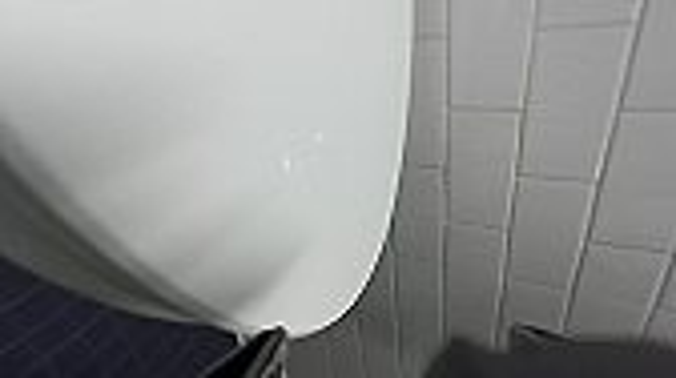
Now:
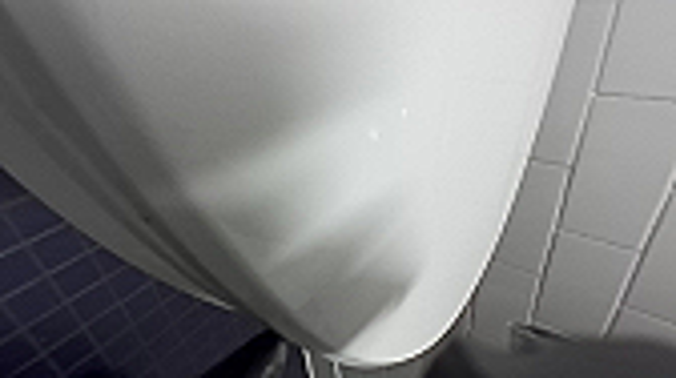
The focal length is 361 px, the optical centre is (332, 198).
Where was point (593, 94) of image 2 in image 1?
[447, 110]
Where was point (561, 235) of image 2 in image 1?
[449, 226]
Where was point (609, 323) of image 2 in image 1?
[500, 296]
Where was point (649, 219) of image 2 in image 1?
[507, 203]
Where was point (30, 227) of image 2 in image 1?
out of view
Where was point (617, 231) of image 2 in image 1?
[488, 216]
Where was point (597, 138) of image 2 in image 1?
[458, 143]
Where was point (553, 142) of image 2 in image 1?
[427, 149]
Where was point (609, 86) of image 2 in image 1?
[457, 100]
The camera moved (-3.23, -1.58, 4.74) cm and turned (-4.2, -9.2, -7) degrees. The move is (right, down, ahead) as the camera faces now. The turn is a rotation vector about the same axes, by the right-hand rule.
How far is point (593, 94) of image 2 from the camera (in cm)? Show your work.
Same point in image 1: (447, 110)
Lens distortion: small
Corrected for the turn = (447, 110) rotated by (4.2, 9.2, 7) degrees = (531, 94)
Shift in x = 531 - 593 = -62 px
Pixels from centre = 531 - 332 = 199 px
Depth = (focal length * move right - pixels from centre * move ahead) / shift = (361 * (-3.23) - 199 * 4.74) / (-62) = (-1166.03 - 943.26) / (-62) = -2109.29 / (-62) = 34.0 cm
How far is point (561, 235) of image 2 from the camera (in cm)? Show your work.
Same point in image 1: (449, 226)
Lens distortion: small
Corrected for the turn = (449, 226) rotated by (4.2, 9.2, 7) degrees = (513, 219)
Shift in x = 513 - 561 = -48 px
Pixels from centre = 513 - 332 = 181 px
Depth = (focal length * move right - pixels from centre * move ahead) / shift = (361 * (-3.23) - 181 * 4.74) / (-48) = (-1166.03 - 857.94) / (-48) = -2023.97 / (-48) = 42.2 cm
